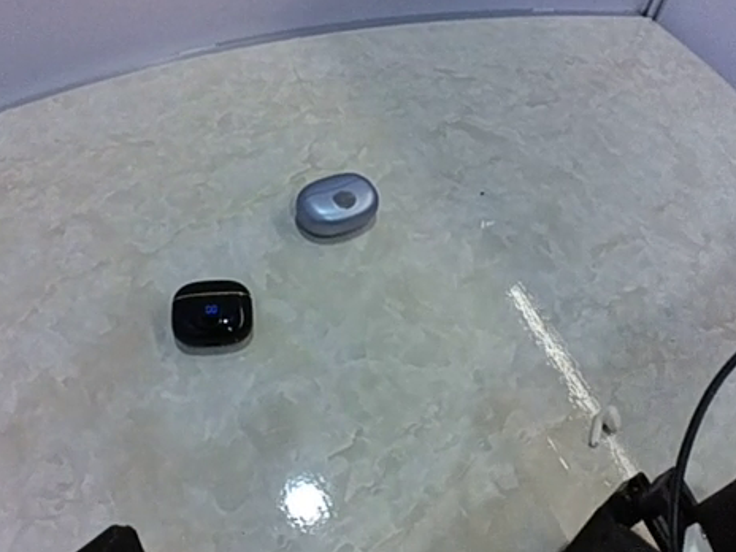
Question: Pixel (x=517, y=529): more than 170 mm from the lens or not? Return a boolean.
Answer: true

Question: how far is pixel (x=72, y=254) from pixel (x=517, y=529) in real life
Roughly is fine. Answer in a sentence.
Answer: The vector from pixel (x=517, y=529) to pixel (x=72, y=254) has a length of 367 mm.

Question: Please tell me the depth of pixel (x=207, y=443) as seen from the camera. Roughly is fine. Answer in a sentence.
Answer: From where the picture was taken, pixel (x=207, y=443) is about 304 mm away.

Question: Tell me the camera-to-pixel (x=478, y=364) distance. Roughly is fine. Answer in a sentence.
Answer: The distance from the camera to pixel (x=478, y=364) is 359 mm.

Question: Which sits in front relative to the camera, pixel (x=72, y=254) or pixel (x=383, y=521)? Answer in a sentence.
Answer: Of pixel (x=72, y=254) and pixel (x=383, y=521), the one in front from the camera's view is pixel (x=383, y=521).

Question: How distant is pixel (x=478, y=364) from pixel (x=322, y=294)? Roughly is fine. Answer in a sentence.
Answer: The segment joining pixel (x=322, y=294) and pixel (x=478, y=364) has a length of 118 mm.

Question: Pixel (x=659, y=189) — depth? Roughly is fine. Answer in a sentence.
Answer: The distance between the lens and pixel (x=659, y=189) is 502 mm.

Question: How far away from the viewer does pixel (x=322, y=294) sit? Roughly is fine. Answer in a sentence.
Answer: Pixel (x=322, y=294) sits 377 mm from the camera.

